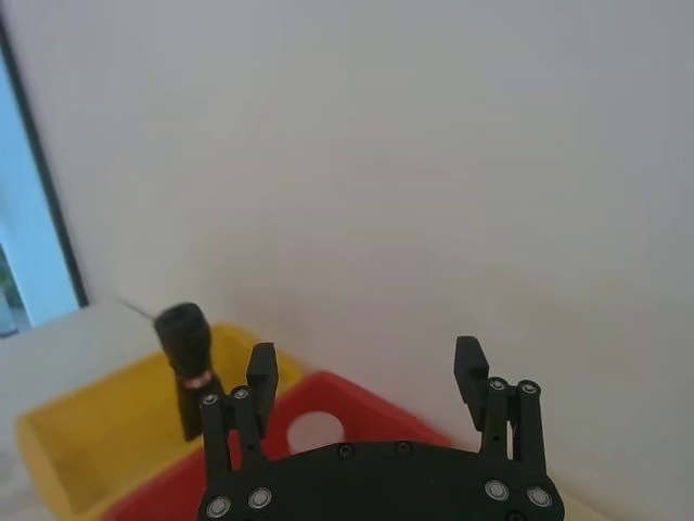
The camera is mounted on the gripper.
Input: What depth does the camera see the spot at pixel (450, 201) at (centimeters)? No need to be exact. Don't use digits.
Output: Thirty-two centimetres
Input: Has the spot at pixel (157, 277) got more than 100 centimetres of space between it and the camera?
Output: Nope
Input: What depth does the camera see the spot at pixel (174, 140) at (centimeters)? No need to be exact. Don't use digits.
Output: Fifty-three centimetres
Input: What is the Euclidean distance between the spot at pixel (450, 201) and the spot at pixel (433, 321) (centimeters)? No need to be exact. Don't use digits.
Output: Eleven centimetres
Input: Identify whichever of the spot at pixel (566, 384) and the spot at pixel (433, 321) lies farther from the camera.
Output: The spot at pixel (433, 321)
Input: Checking: how far is the spot at pixel (667, 74) from my camera right now (centimeters)? No need to be exact. Don't use digits.
Output: Twenty-one centimetres
